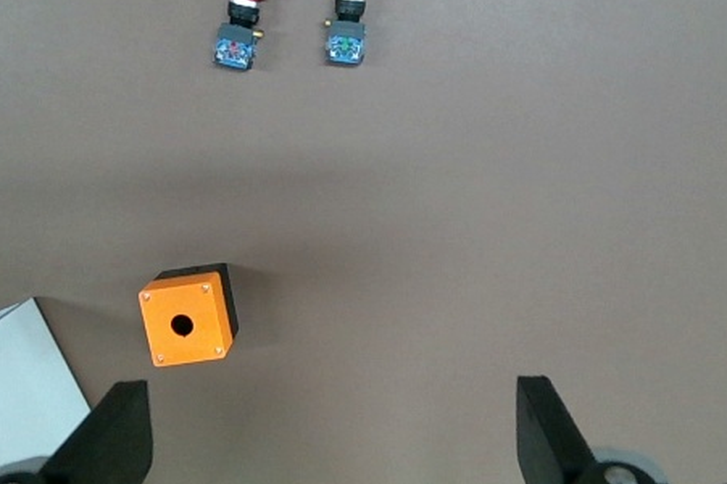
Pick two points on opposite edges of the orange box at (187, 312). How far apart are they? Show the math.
Physical span ≈ 9.2 cm
Edges: (181, 270), (196, 362)
Span in pixels = √((196 - 181)² + (362 - 270)²) = 93 px
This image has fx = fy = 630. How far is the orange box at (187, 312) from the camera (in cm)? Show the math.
Distance = focal length · physical span / span in pixels = 630 · 9.2 / 93 = 62.3 cm
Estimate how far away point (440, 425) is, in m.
0.680
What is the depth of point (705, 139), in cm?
62.9
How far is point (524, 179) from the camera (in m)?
0.637
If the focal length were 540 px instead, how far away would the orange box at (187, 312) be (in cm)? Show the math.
Distance = focal length · physical span / span in pixels = 540 · 9.2 / 93 = 53.4 cm
